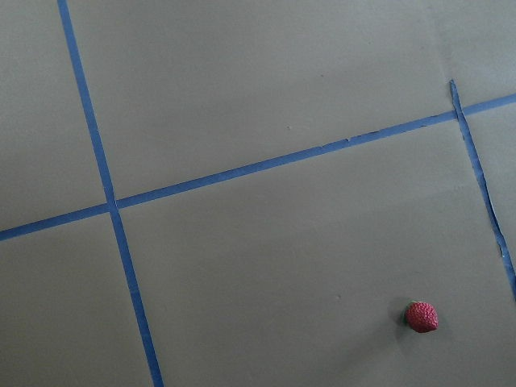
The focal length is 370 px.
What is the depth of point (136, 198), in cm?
39.9
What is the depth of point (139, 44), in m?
0.413
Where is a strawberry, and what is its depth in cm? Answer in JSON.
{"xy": [420, 314], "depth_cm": 38.2}
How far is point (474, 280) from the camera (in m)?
0.412
